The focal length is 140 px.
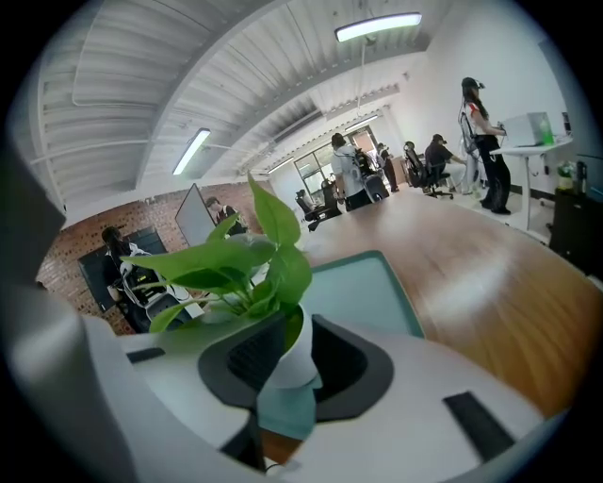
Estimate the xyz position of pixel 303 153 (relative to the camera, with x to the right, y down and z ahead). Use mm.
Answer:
(114, -3360, 5008)

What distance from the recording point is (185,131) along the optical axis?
1.690m

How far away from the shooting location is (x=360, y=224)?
0.572 meters

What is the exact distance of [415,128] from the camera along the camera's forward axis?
2.865m

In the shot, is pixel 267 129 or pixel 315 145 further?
pixel 315 145

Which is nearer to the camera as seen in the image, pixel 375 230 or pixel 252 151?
pixel 375 230

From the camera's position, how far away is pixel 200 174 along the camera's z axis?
10.189 ft

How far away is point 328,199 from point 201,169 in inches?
131.57

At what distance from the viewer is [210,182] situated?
136.80 inches

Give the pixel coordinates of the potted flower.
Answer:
[291,352]

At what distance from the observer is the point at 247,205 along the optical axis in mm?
4487

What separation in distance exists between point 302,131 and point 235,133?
1.760 m

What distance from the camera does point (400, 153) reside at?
4.262m

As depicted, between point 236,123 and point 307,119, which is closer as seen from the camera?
point 236,123

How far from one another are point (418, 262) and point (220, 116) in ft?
10.623

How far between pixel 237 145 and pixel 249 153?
2.161 ft

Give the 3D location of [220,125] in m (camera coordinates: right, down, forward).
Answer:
(-1.565, -2.212, 2.096)

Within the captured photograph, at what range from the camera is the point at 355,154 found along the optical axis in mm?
1602
